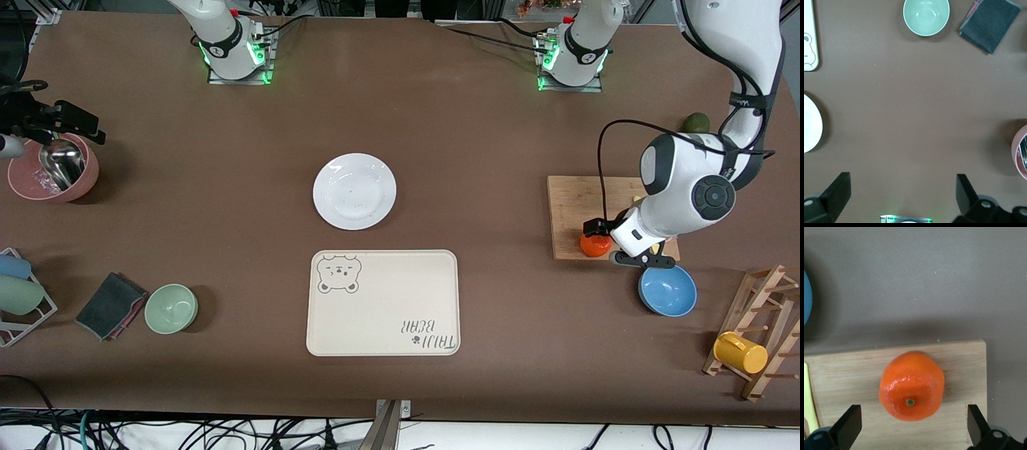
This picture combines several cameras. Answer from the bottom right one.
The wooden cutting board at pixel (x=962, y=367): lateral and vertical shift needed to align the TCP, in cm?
5.7 centimetres to the right / 2.2 centimetres up

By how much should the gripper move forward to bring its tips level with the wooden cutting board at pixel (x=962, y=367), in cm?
7.2 centimetres

